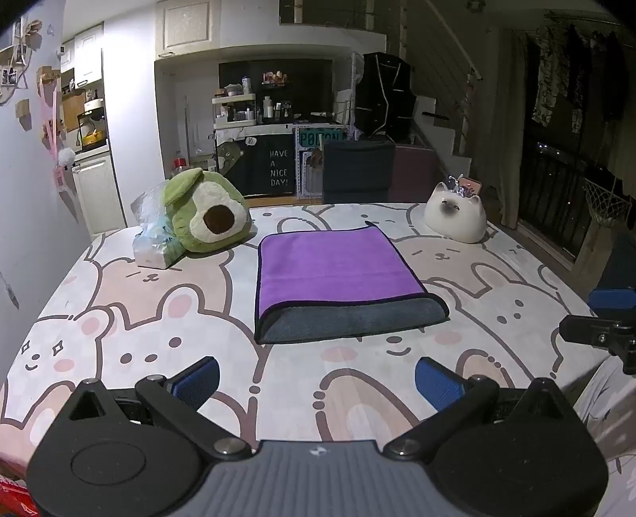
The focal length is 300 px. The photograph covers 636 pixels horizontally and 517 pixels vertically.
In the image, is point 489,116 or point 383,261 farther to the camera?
point 489,116

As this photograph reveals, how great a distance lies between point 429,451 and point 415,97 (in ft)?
7.98

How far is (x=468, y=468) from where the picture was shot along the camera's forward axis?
47mm

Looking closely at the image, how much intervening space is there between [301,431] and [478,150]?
10.688 ft

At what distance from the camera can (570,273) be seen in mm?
1952

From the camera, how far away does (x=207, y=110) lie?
2059 mm

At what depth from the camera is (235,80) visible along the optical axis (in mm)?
1926

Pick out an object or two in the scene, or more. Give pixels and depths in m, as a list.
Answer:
- plastic-wrapped tissue pack (153,242): 0.525 m
- bunny-print table cover (119,302): 0.467 m
- green avocado plush (207,219): 0.568 m
- towel (338,271): 0.550 m

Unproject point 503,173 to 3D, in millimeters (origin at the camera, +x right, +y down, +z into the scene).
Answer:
(1978, -1248, 2531)

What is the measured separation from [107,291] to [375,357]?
1.698ft

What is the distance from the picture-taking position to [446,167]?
2285mm

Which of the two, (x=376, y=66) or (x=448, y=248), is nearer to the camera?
(x=448, y=248)

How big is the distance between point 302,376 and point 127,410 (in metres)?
0.30

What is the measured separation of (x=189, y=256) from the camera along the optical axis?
594 millimetres

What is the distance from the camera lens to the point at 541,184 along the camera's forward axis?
7.355ft

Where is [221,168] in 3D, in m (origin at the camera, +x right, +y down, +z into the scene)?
(-0.744, -0.951, 2.095)

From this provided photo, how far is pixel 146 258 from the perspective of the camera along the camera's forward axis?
543 millimetres

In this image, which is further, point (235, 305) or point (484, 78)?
point (484, 78)
